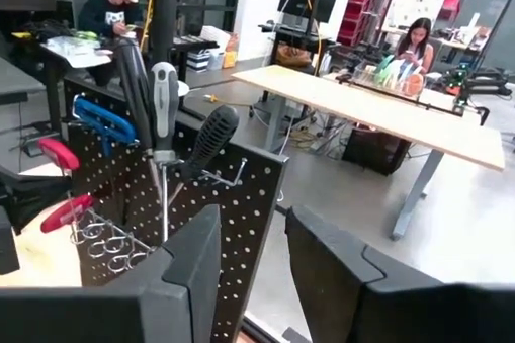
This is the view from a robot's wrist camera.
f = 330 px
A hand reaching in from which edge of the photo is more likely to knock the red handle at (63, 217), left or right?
left

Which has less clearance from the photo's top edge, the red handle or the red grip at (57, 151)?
the red grip

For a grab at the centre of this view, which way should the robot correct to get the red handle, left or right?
left

